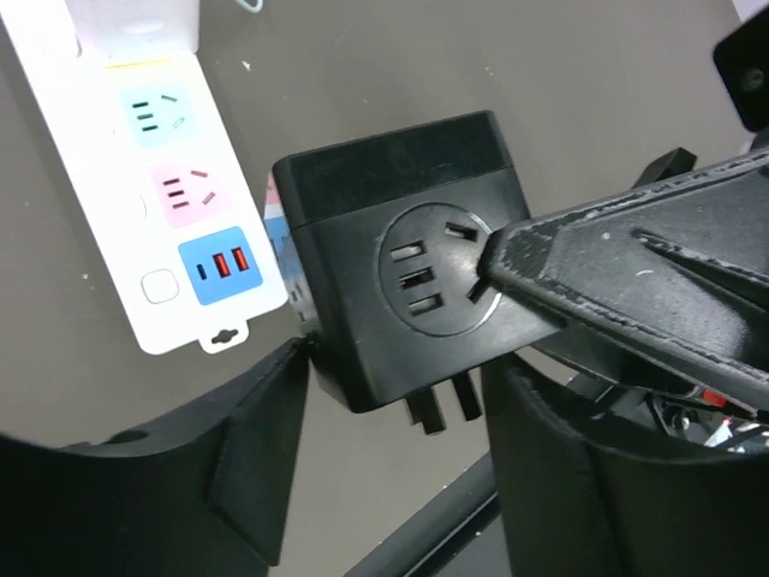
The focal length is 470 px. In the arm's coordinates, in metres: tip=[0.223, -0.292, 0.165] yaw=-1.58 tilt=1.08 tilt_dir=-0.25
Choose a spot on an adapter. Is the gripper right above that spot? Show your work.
Adapter: pixel (385, 271)
Where the gripper would land: (393, 349)
Error right in the image ≈ -0.020 m
Error up in the image ≈ 0.016 m
Image right, in the arm's axes = (cos(yaw), sin(yaw)) = (cos(-1.58), sin(-1.58)) = (-0.009, -1.000)
Image up, in the arm's axes = (-sin(yaw), cos(yaw)) = (1.000, -0.009)
Move = error right × image right + error up × image up = -0.020 × (-0.009, -1.000) + 0.016 × (1.000, -0.009) = (0.016, 0.020) m
Target = tip + move = (0.223, -0.292) + (0.016, 0.020) = (0.239, -0.272) m
Length of the move = √(0.016² + 0.020²) = 0.026 m
Lined up (within 0.02 m)? 0.026 ≥ 0.02, so no
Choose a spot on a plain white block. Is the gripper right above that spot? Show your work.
Plain white block: pixel (132, 24)
Where the gripper would land: (393, 349)
Error right in the image ≈ -0.093 m
Error up in the image ≈ 0.144 m
Image right, in the arm's axes = (cos(yaw), sin(yaw)) = (cos(-1.58), sin(-1.58)) = (-0.009, -1.000)
Image up, in the arm's axes = (-sin(yaw), cos(yaw)) = (1.000, -0.009)
Move = error right × image right + error up × image up = -0.093 × (-0.009, -1.000) + 0.144 × (1.000, -0.009) = (0.145, 0.092) m
Target = tip + move = (0.223, -0.292) + (0.145, 0.092) = (0.368, -0.200) m
Length of the move = √(0.145² + 0.092²) = 0.172 m
Lined up (within 0.02 m)? 0.172 ≥ 0.02, so no
